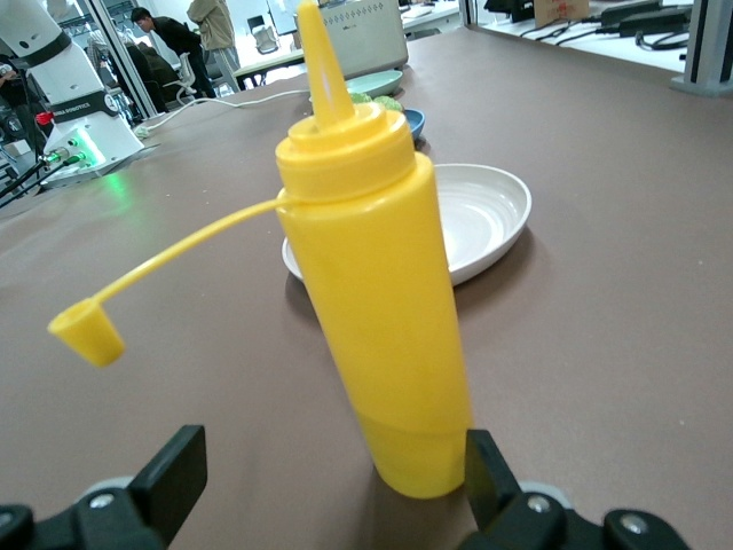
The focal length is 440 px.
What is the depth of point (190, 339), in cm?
32.9
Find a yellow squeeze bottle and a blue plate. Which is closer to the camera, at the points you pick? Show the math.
Yellow squeeze bottle: at (357, 211), depth: about 11.0 cm
Blue plate: at (418, 123), depth: about 59.4 cm
Depths: 11.0 < 59.4
Answer: yellow squeeze bottle
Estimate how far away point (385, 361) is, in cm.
13.8
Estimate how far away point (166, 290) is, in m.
0.41
